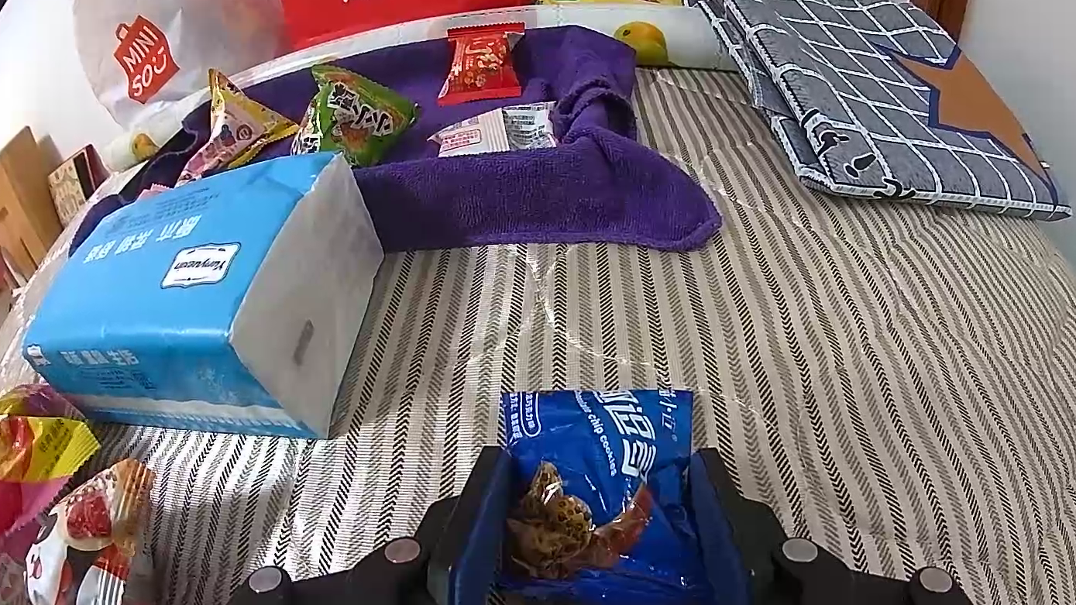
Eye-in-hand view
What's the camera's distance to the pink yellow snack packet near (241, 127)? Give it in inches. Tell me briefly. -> Looks like 9.0 inches.
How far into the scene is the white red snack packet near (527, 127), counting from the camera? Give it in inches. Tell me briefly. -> 8.0 inches, roughly.
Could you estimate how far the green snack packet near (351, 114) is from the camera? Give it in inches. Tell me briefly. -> It's roughly 7.6 inches from the lens.
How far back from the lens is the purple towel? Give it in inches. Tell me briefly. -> Roughly 6.7 inches.
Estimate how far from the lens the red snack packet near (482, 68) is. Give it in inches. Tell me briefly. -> Estimated at 10.6 inches.
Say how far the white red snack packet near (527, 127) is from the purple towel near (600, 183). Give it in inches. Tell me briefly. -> It comes to 2.5 inches.
